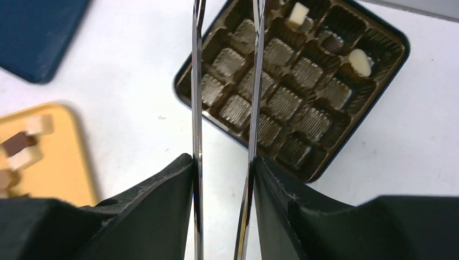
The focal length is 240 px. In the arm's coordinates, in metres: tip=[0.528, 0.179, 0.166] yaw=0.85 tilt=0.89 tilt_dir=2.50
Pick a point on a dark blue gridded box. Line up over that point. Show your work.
Dark blue gridded box: pixel (282, 99)
Where the gripper would land: (236, 145)
Error right in the image ≈ 0.057 m
Error up in the image ≈ 0.057 m
Image right, in the arm's axes = (cos(yaw), sin(yaw)) = (cos(0.85), sin(0.85)) = (0.660, 0.751)
Image up, in the arm's axes = (-sin(yaw), cos(yaw)) = (-0.751, 0.660)
Move = error right × image right + error up × image up = 0.057 × (0.660, 0.751) + 0.057 × (-0.751, 0.660) = (-0.005, 0.080) m
Target = tip + move = (0.528, 0.179) + (-0.005, 0.080) = (0.523, 0.259) m
Length of the move = √((-0.005)² + 0.080²) = 0.080 m
Lined up already (within 0.02 m)? 0.080 ≥ 0.02, so no
